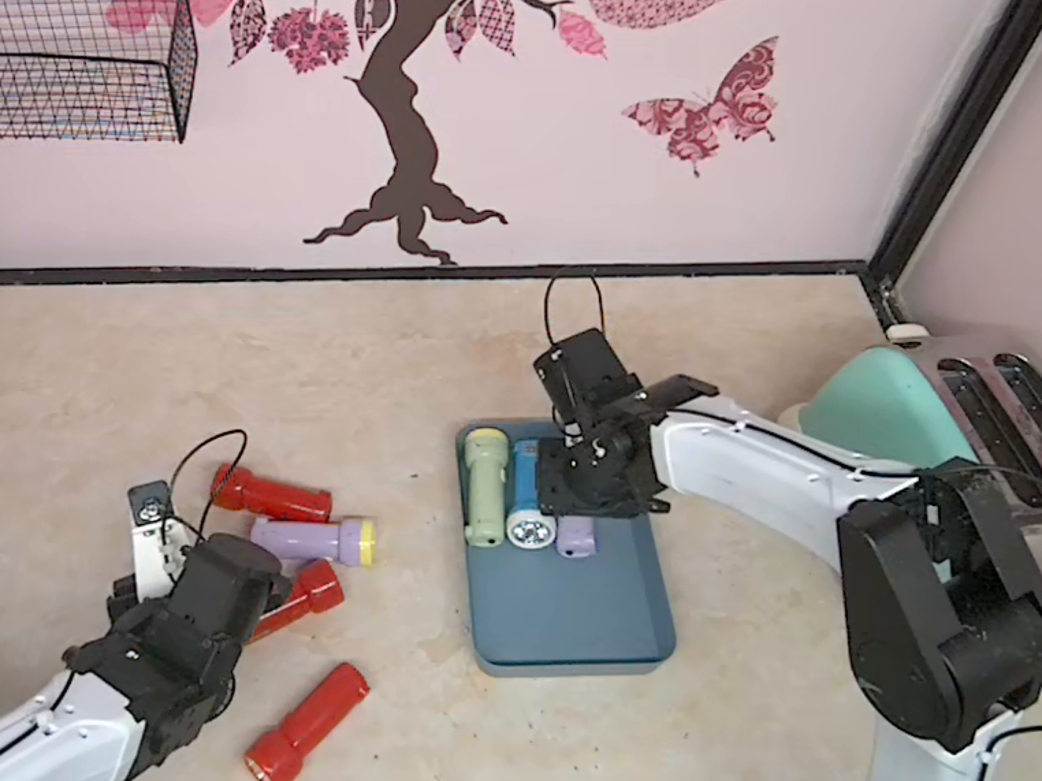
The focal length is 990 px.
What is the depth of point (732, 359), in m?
1.168
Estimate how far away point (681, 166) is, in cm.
118.2
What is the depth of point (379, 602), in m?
0.956
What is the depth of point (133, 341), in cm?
117.7
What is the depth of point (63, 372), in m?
1.148
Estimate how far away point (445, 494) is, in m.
1.030
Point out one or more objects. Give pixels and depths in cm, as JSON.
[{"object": "pale green flashlight", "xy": [480, 450], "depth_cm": 102.0}, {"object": "red flashlight", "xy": [272, 765], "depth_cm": 82.2}]
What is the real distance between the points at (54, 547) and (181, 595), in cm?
38.3
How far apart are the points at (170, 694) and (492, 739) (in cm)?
37.0
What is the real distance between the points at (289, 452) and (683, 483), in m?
0.503
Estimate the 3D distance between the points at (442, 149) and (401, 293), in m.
0.182
